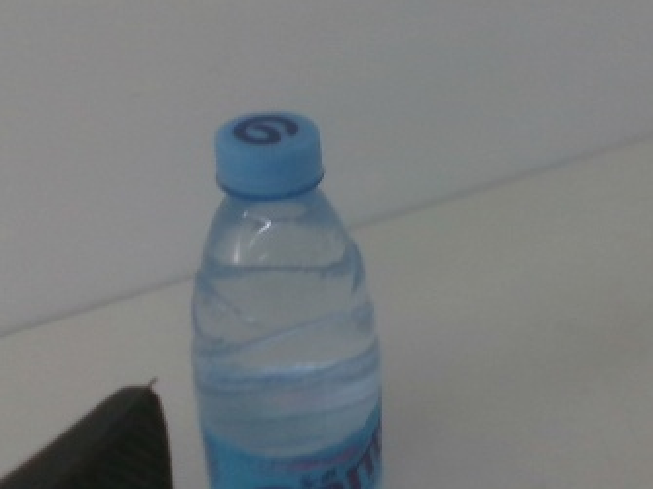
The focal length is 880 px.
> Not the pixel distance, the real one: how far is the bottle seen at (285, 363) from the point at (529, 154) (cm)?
That's roughly 33.8 cm.
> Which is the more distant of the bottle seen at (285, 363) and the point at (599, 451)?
The more distant is the point at (599, 451).
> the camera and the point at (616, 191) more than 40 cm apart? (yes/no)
yes
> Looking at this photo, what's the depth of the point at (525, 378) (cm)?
About 42.3 cm from the camera.
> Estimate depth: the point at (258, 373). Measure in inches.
Estimated at 11.3 in.
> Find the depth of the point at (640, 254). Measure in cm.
Approximately 50.2 cm.
